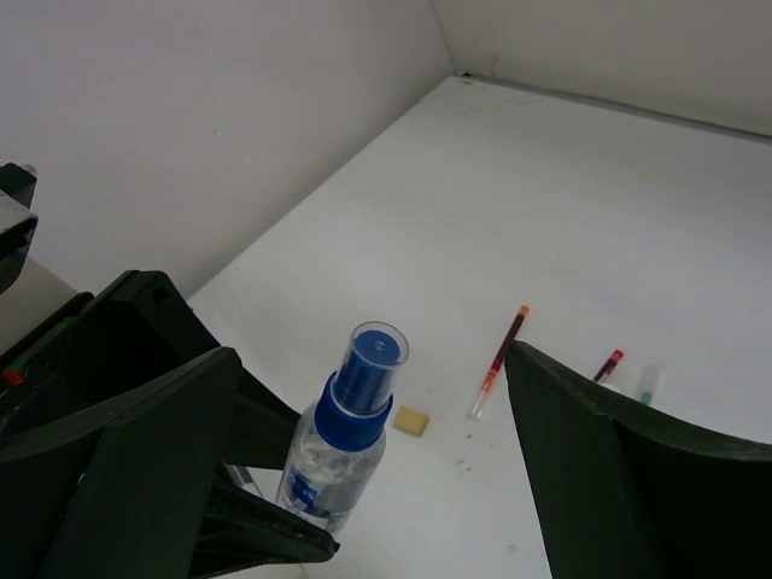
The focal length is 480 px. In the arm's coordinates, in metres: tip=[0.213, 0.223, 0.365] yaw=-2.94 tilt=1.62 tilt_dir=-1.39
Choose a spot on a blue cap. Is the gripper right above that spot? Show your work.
Blue cap: at (376, 352)
Going straight down, the gripper lands at: (371, 354)
Error right in the picture ≈ 0.006 m
Error up in the picture ≈ -0.008 m
Picture right, in the arm's axes = (cos(yaw), sin(yaw)) = (cos(-2.94), sin(-2.94)) = (-0.980, -0.200)
Picture up, in the arm's axes = (-sin(yaw), cos(yaw)) = (0.200, -0.980)
Move = error right × picture right + error up × picture up = 0.006 × (-0.980, -0.200) + (-0.008) × (0.200, -0.980) = (-0.007, 0.007) m
Goal = tip + move = (0.213, 0.223) + (-0.007, 0.007) = (0.206, 0.230) m
Distance to move = √((-0.007)² + 0.007²) = 0.010 m
Lined up (within 0.02 m)? 0.010 < 0.02, so yes
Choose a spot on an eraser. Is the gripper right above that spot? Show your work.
Eraser: at (411, 421)
Going straight down, the gripper lands at: (371, 354)
Error right in the picture ≈ -0.095 m (measured parallel to the ground, though from here the point appears right of the landing spot)
Error up in the picture ≈ 0.154 m (measured parallel to the ground, though from here the point appears below the landing spot)
Picture right, in the arm's axes = (cos(yaw), sin(yaw)) = (cos(-2.94), sin(-2.94)) = (-0.980, -0.200)
Picture up, in the arm's axes = (-sin(yaw), cos(yaw)) = (0.200, -0.980)
Move = error right × picture right + error up × picture up = -0.095 × (-0.980, -0.200) + 0.154 × (0.200, -0.980) = (0.124, -0.132) m
Goal = tip + move = (0.213, 0.223) + (0.124, -0.132) = (0.337, 0.091) m
Distance to move = √(0.124² + (-0.132)²) = 0.181 m
Lined up (within 0.02 m)? 0.181 ≥ 0.02, so no
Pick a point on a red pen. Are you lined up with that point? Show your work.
Red pen: at (489, 382)
Going straight down, the gripper lands at: (371, 354)
Error right in the picture ≈ -0.009 m (measured parallel to the ground, though from here the point appears right of the landing spot)
Error up in the picture ≈ 0.182 m (measured parallel to the ground, though from here the point appears below the landing spot)
Picture right, in the arm's axes = (cos(yaw), sin(yaw)) = (cos(-2.94), sin(-2.94)) = (-0.980, -0.200)
Picture up, in the arm's axes = (-sin(yaw), cos(yaw)) = (0.200, -0.980)
Move = error right × picture right + error up × picture up = -0.009 × (-0.980, -0.200) + 0.182 × (0.200, -0.980) = (0.045, -0.177) m
Goal = tip + move = (0.213, 0.223) + (0.045, -0.177) = (0.258, 0.046) m
Distance to move = √(0.045² + (-0.177)²) = 0.183 m
Lined up (within 0.02 m)? 0.183 ≥ 0.02, so no
